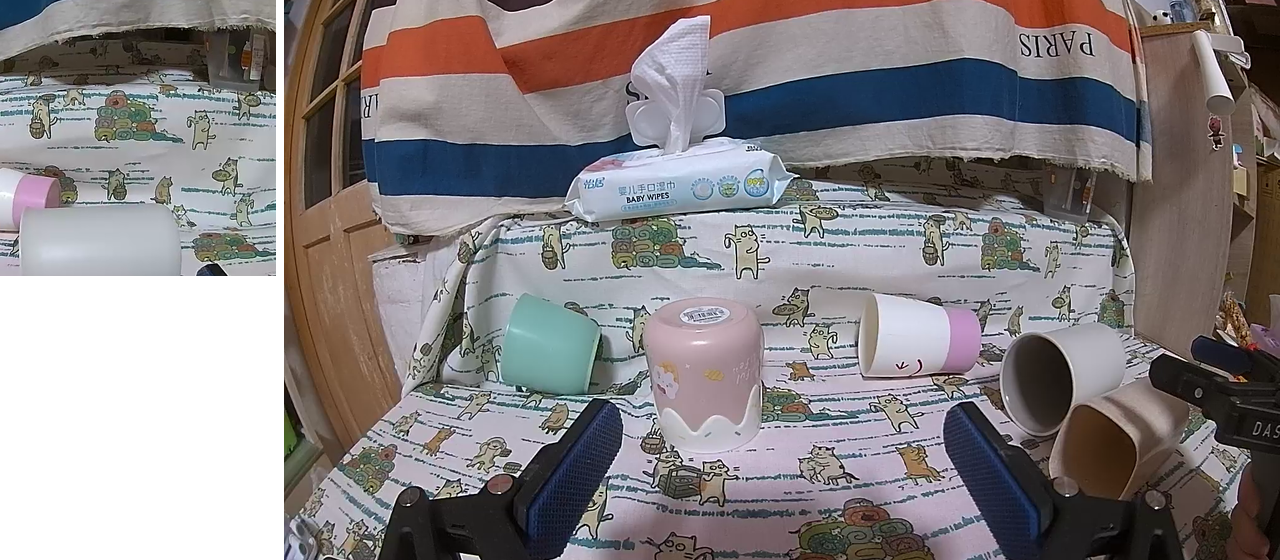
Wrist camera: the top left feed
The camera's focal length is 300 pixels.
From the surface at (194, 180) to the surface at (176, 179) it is 3 cm.
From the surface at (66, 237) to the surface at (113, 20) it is 25 cm.
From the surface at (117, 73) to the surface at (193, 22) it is 14 cm.
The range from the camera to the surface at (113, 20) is 33 cm.
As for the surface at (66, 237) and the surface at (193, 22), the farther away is the surface at (193, 22).
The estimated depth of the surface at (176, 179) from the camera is 40 cm.
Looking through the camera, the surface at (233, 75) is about 37 cm away.
